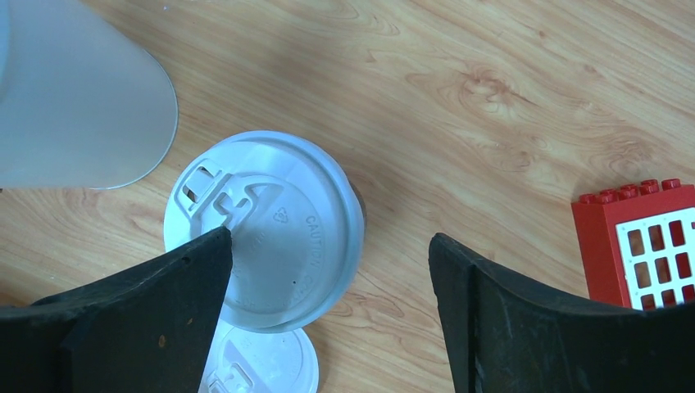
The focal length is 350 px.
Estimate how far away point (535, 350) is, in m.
0.065
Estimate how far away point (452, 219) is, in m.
0.257
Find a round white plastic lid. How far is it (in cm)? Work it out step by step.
Pixel: (264, 186)
Endpoints: (207, 150), (332, 306)
Size in the image = sqrt((332 - 207)^2 + (306 - 150)^2) = 200 px
Actual size ≈ 8.2 cm
Distance = focal length * actual size / size in the image = 350 * 8.2 / 200 = 14.3 cm
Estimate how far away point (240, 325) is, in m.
0.149
